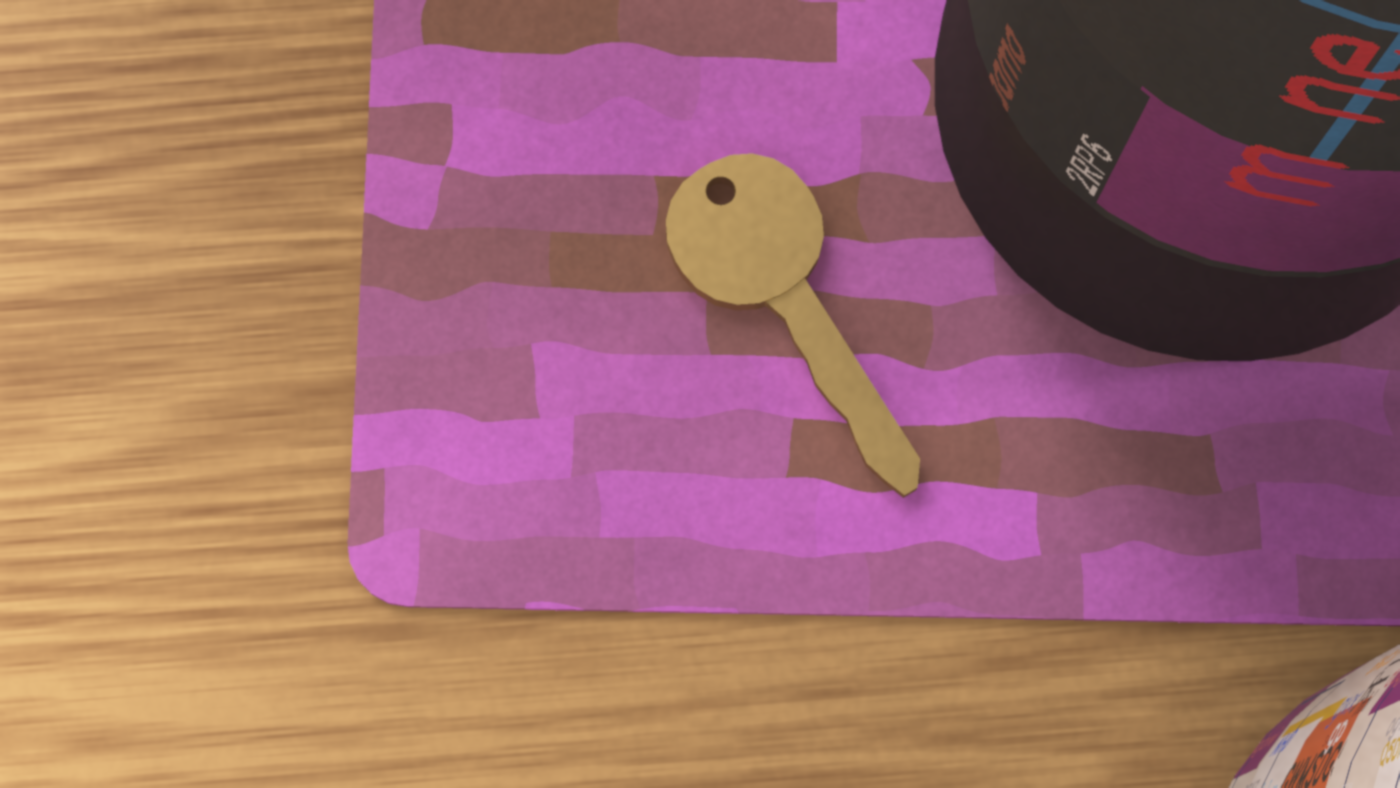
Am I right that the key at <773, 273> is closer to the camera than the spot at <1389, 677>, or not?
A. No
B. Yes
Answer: A. No
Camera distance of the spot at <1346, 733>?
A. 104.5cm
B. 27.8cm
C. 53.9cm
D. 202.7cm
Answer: B. 27.8cm
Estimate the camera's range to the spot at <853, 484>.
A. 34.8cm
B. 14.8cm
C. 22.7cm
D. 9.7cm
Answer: A. 34.8cm
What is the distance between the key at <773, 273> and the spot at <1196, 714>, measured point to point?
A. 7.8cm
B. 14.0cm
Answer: A. 7.8cm
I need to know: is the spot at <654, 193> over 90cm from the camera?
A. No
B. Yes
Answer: A. No
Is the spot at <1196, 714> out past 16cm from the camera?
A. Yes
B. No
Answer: A. Yes
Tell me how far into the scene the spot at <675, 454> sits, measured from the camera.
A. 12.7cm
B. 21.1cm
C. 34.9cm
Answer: C. 34.9cm
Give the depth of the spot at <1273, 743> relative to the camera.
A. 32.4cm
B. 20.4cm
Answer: A. 32.4cm
